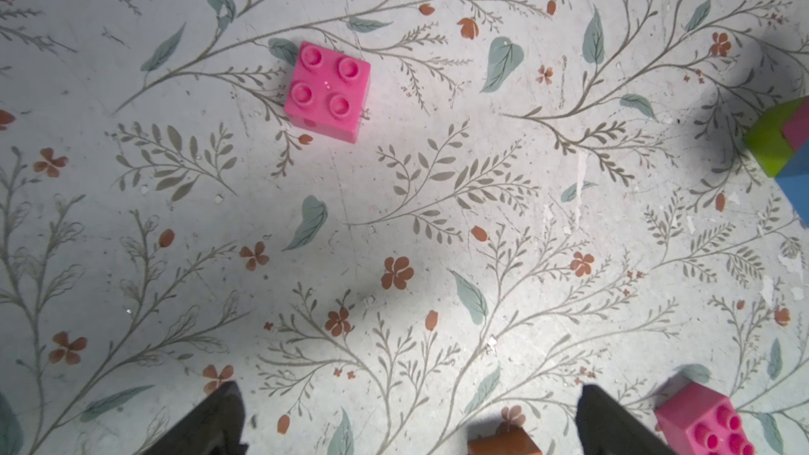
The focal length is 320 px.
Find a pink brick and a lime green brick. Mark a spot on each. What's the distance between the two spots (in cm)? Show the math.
Pink brick: pixel (329, 85), depth ≈ 14.2 cm
Lime green brick: pixel (764, 139), depth ≈ 19.7 cm
Offset across the image ≈ 25.1 cm
Depth offset = 19.7 − 14.2 = 5.5 cm
Distance = √(offset across the image² + depth offset²) = √(25.1² + 5.5²) = 25.7 cm
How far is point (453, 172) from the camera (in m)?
0.172
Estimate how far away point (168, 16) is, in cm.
15.1
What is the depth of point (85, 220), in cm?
14.2
